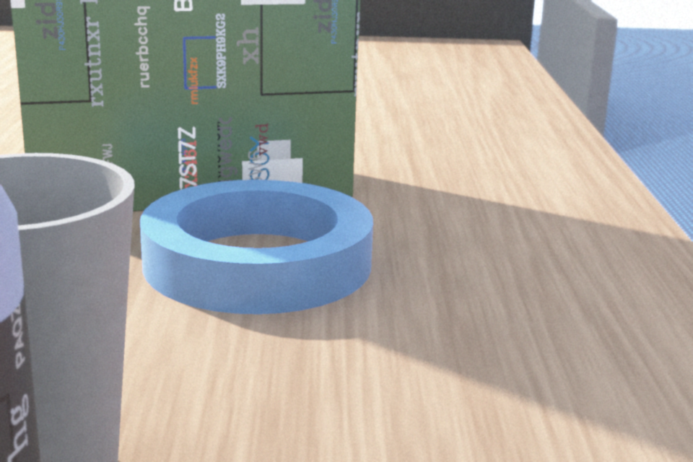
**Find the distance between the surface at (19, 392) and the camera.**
8.6 inches

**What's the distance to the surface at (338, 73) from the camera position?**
21.9 inches

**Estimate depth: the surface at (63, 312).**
11.0 inches

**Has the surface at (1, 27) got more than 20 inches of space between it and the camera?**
Yes

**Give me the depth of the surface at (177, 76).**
21.0 inches

